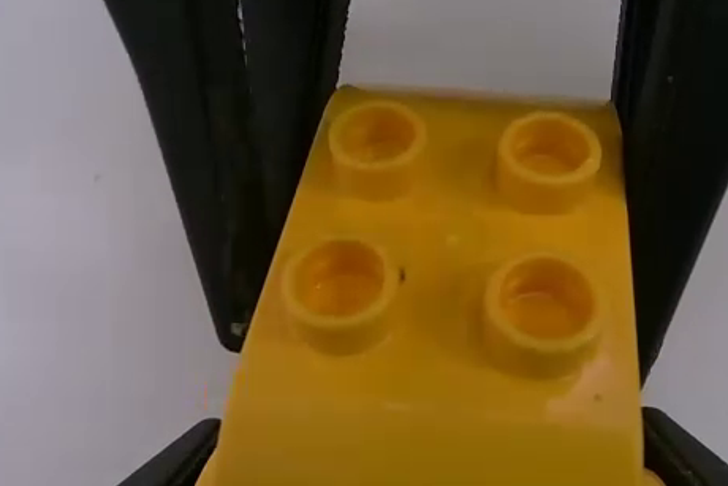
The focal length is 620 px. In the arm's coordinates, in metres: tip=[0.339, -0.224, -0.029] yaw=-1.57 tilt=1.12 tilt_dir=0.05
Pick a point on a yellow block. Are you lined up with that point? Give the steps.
Yellow block: pixel (432, 429)
Going straight down, the gripper lands at: (426, 450)
Gap right in the image: about 0.005 m
Gap up in the image: about -0.014 m (measured parallel to the ground, though from here the point appears above the landing spot)
Image right, in the arm's axes = (cos(yaw), sin(yaw)) = (cos(-1.57), sin(-1.57)) = (0.001, -1.000)
Image up, in the arm's axes = (-sin(yaw), cos(yaw)) = (1.000, 0.001)
Move = gap right * image right + gap up * image up = 0.005 * (0.001, -1.000) + (-0.014) * (1.000, 0.001) = (-0.014, -0.005) m
Goal = tip + move = (0.339, -0.224) + (-0.014, -0.005) = (0.325, -0.229) m
Length of the move = sqrt((-0.014)^2 + (-0.005)^2) = 0.015 m
Lined up (within 0.02 m)? 0.015 < 0.02, so yes
